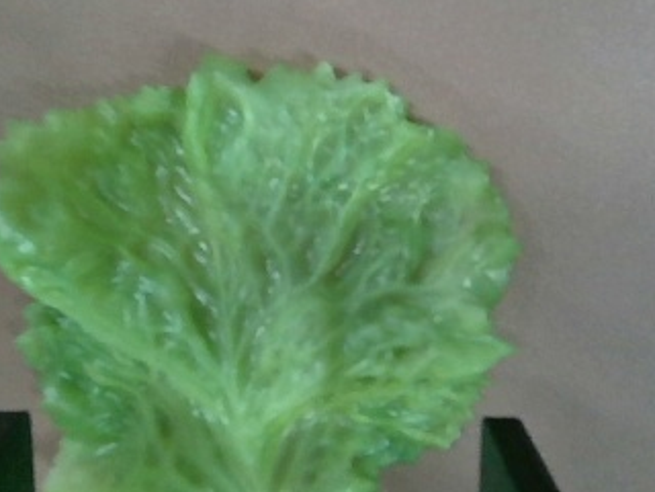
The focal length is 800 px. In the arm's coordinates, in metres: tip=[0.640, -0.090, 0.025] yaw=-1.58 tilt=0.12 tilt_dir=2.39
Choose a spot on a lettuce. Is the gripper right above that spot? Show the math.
Lettuce: pixel (263, 263)
Spot straight below the gripper: (267, 424)
Error right in the picture ≈ 0.000 m
Error up in the picture ≈ 0.034 m
Picture right, in the arm's axes = (cos(yaw), sin(yaw)) = (cos(-1.58), sin(-1.58)) = (-0.009, -1.000)
Picture up, in the arm's axes = (-sin(yaw), cos(yaw)) = (1.000, -0.009)
Move = error right * picture right + error up * picture up = 0.000 * (-0.009, -1.000) + 0.034 * (1.000, -0.009) = (0.034, 0.000) m
New position = tip + move = (0.640, -0.090) + (0.034, 0.000) = (0.674, -0.090) m
Distance to move = sqrt(0.034^2 + 0.000^2) = 0.034 m
Lined up (within 0.02 m)? 0.034 >= 0.02, so no
